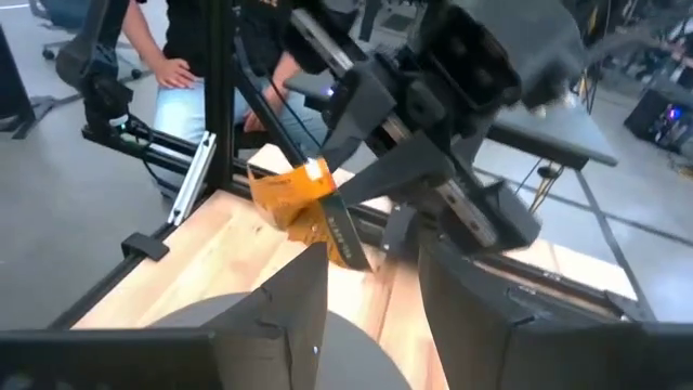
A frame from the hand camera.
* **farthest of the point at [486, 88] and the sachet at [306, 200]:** The point at [486, 88]
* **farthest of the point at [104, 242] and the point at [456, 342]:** The point at [104, 242]
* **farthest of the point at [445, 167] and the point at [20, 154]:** The point at [20, 154]
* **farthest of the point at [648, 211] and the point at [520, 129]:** The point at [648, 211]
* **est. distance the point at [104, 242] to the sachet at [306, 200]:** 164.7 cm
